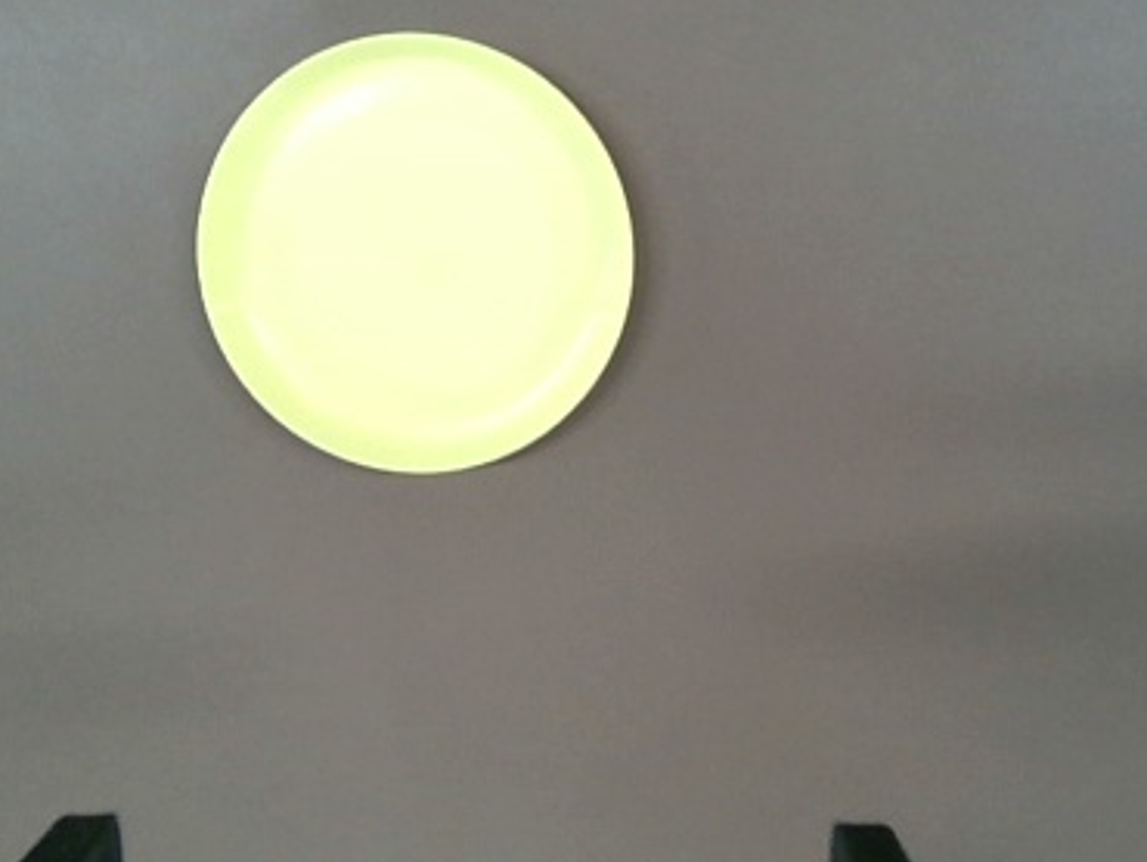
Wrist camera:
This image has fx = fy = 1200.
Set the gripper width for the yellow plate: how wide is it, in millimetres? Return JSON.
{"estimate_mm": 185}
what is distance of the yellow plate to the camera
Report lengths in millimetres. Return JSON.
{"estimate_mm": 516}
